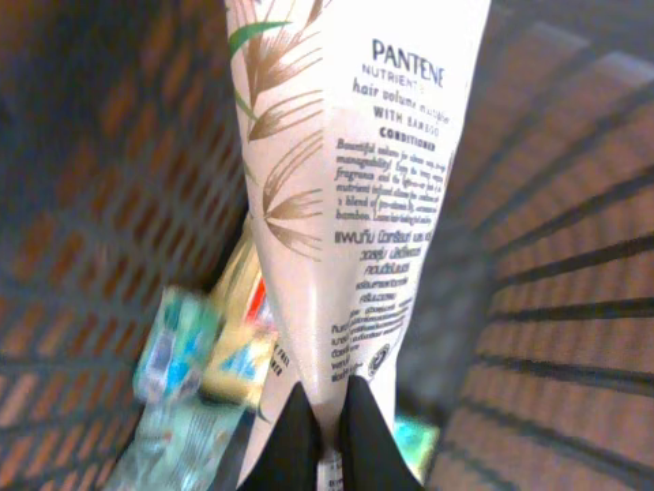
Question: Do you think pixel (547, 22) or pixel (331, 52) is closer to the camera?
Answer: Pixel (331, 52) is closer to the camera.

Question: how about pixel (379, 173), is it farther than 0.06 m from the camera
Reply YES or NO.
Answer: YES

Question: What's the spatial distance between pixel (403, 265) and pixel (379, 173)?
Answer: They're about 0.023 m apart.

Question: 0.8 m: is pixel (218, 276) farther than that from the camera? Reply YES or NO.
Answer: NO

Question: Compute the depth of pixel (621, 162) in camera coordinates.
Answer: Looks like 0.240 m.

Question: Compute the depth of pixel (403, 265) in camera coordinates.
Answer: The depth is 0.102 m.

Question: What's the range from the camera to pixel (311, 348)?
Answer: The camera is 0.084 m from pixel (311, 348).

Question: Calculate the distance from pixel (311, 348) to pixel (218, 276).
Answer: Just about 0.306 m.

